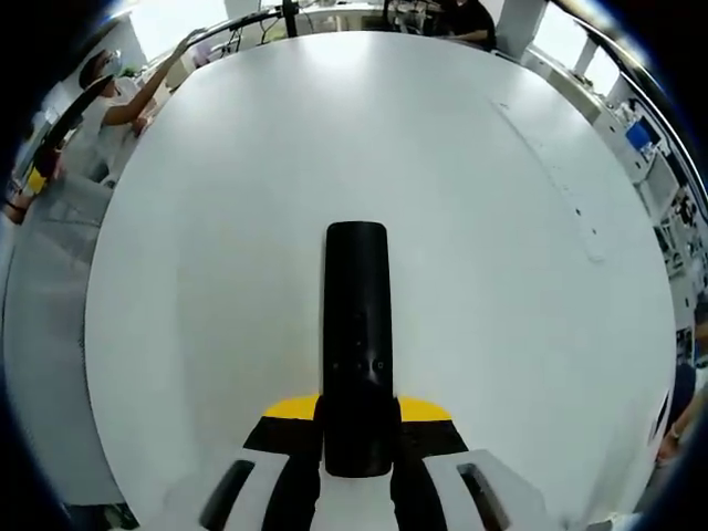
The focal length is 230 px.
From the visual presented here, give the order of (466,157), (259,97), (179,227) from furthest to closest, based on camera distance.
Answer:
(259,97) > (466,157) > (179,227)

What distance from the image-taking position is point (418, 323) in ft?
0.44

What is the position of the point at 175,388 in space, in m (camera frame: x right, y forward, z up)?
(-0.129, 0.118, -0.076)

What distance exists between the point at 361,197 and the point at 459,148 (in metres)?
0.12

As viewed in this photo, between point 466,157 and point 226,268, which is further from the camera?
point 466,157

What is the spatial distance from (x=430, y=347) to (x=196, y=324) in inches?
6.07

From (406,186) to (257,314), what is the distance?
0.14m

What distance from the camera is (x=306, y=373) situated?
0.12 m

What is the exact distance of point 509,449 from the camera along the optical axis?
106 millimetres

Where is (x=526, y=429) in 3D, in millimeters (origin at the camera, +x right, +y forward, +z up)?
(124, 109, -106)

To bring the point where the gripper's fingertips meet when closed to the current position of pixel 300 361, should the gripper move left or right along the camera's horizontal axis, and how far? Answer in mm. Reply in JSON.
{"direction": "left", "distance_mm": 43}

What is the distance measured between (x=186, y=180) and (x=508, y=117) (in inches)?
15.91

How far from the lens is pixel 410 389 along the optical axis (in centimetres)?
12.3

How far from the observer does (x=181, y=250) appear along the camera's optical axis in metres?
0.15

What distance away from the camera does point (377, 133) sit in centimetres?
18.1

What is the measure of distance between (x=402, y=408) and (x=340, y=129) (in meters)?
0.22

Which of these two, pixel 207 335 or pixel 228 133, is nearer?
pixel 207 335

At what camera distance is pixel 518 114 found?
217 mm

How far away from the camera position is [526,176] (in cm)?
17.3

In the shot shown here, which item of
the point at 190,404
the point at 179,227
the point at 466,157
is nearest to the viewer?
the point at 190,404

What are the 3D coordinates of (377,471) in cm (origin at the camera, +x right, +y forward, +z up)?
(1.2, 8.9, -9.6)

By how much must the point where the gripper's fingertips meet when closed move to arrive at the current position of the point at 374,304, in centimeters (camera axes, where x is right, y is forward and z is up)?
(-0.1, -1.1, 4.5)

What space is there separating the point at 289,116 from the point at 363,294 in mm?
209

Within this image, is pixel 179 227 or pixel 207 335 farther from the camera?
pixel 179 227

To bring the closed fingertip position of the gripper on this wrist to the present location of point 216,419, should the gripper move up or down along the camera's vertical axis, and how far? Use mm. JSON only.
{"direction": "down", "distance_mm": 34}

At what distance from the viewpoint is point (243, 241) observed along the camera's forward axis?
149mm

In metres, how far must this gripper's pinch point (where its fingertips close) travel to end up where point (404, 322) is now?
0.04
